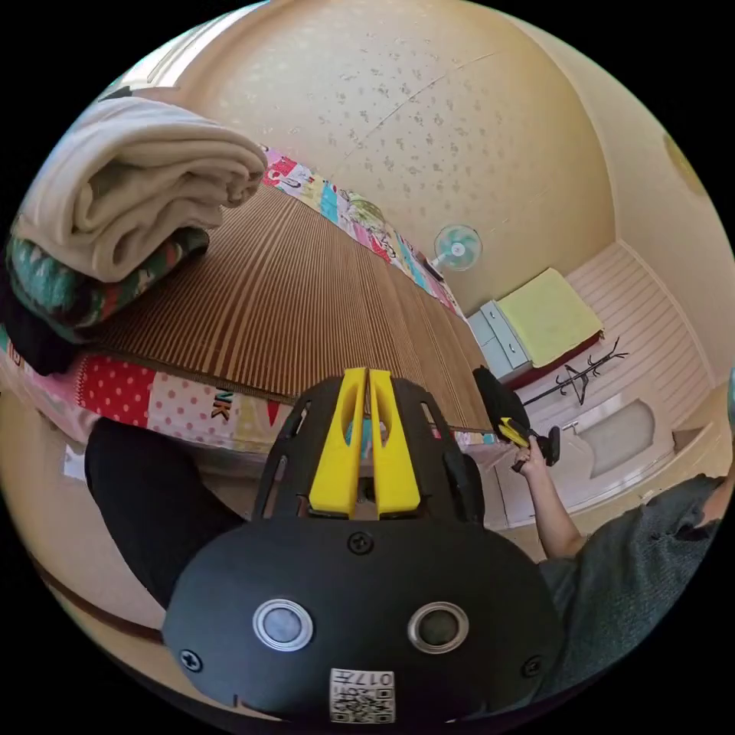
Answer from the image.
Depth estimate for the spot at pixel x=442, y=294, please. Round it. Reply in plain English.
In this image, the depth of the spot at pixel x=442, y=294 is roughly 1.9 m.
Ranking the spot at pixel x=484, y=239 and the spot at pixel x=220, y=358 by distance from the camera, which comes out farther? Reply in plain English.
Between the spot at pixel x=484, y=239 and the spot at pixel x=220, y=358, the object deeper in the scene is the spot at pixel x=484, y=239.
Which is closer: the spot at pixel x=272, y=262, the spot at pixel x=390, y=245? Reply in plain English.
Depth-wise, of the spot at pixel x=272, y=262 and the spot at pixel x=390, y=245, the nearer is the spot at pixel x=272, y=262.
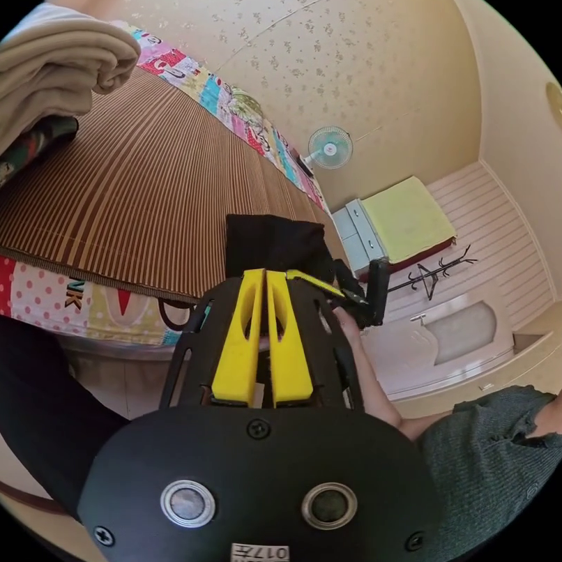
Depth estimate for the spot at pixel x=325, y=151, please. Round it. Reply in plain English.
In this image, the depth of the spot at pixel x=325, y=151 is roughly 1.9 m.
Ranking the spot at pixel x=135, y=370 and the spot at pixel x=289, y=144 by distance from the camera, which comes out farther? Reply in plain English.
Between the spot at pixel x=135, y=370 and the spot at pixel x=289, y=144, the object deeper in the scene is the spot at pixel x=289, y=144.
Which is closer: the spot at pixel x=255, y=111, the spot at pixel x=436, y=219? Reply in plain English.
Depth-wise, of the spot at pixel x=255, y=111 and the spot at pixel x=436, y=219, the nearer is the spot at pixel x=255, y=111.
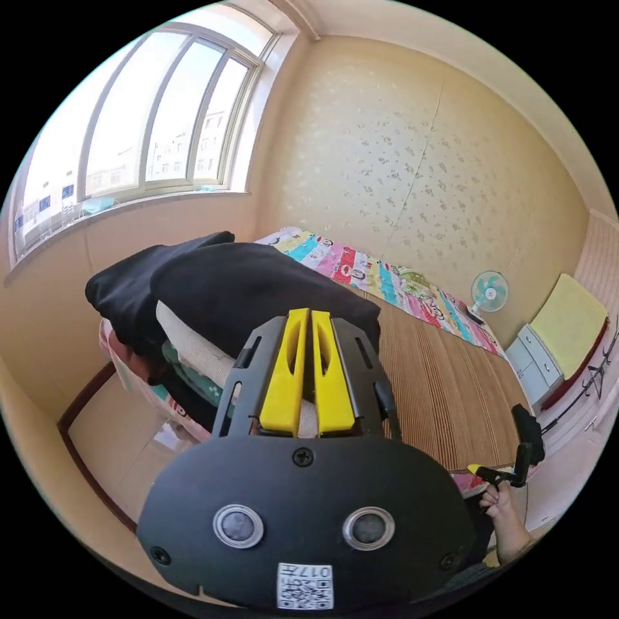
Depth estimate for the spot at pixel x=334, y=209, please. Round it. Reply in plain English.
In this image, the depth of the spot at pixel x=334, y=209 is roughly 2.1 m.
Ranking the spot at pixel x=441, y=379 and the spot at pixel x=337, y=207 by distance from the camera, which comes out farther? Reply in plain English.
Between the spot at pixel x=441, y=379 and the spot at pixel x=337, y=207, the object deeper in the scene is the spot at pixel x=337, y=207.
